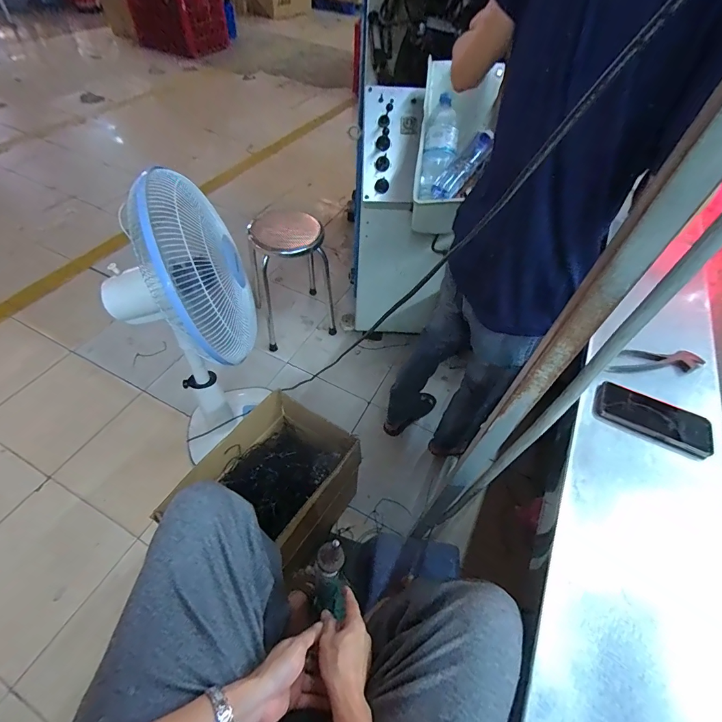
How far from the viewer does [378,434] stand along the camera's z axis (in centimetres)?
148.6

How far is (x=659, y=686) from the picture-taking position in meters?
0.431

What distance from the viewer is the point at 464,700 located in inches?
16.05

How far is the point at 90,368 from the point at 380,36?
166.2 cm

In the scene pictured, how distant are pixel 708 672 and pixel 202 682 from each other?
1.881ft

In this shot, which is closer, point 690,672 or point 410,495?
point 690,672

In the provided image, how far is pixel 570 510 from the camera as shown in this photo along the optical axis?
1.806ft

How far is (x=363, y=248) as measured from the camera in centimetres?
133.9

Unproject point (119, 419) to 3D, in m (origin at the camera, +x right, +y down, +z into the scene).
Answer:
(-0.925, 0.225, 1.459)

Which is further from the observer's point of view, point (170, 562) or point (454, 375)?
point (454, 375)

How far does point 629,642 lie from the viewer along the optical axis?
17.94 inches

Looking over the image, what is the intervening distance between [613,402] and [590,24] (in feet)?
1.774

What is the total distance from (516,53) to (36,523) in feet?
5.720

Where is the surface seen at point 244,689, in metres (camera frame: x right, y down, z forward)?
(-0.127, 0.356, 0.413)

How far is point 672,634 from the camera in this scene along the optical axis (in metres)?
0.457

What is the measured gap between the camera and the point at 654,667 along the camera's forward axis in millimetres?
440

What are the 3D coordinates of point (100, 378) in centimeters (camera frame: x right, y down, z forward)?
(-107.1, 7.4, 156.7)

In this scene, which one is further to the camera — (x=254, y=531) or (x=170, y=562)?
(x=254, y=531)

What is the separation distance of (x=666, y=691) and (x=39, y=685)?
55.44 inches

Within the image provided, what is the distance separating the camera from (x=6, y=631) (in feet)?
3.459

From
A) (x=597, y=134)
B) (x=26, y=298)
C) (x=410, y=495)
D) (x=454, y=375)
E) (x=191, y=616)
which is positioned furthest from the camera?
(x=26, y=298)

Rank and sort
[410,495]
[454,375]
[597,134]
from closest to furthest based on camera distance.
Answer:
1. [597,134]
2. [410,495]
3. [454,375]

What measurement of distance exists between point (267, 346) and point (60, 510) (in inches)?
35.67
